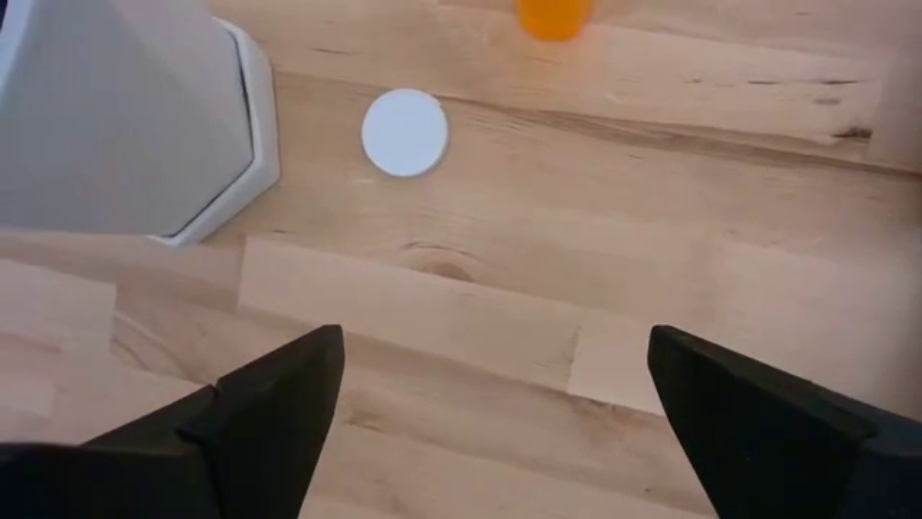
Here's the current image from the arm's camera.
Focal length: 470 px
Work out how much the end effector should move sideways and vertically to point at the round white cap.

For a straight-on approach to the round white cap, shift the end effector 0.038 m to the left and 0.036 m up.

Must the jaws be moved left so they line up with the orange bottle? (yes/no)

no

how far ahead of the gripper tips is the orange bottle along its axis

For the fingertips to be even with the orange bottle, the arm must advance 0.147 m.

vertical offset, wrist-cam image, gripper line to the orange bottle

On the wrist cam picture, the orange bottle is away from where the fingers aim, vertically, by 0.084 m up.

